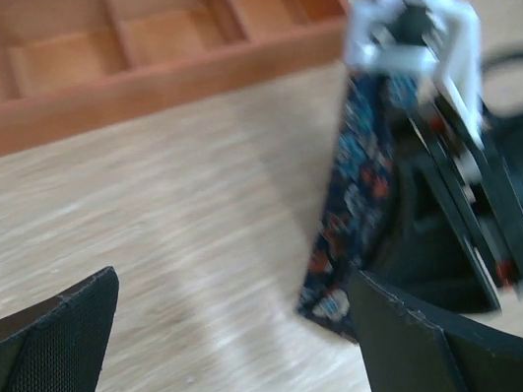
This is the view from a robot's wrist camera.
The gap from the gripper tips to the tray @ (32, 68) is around twenty-six centimetres.
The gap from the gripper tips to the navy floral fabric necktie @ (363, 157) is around twenty centimetres.
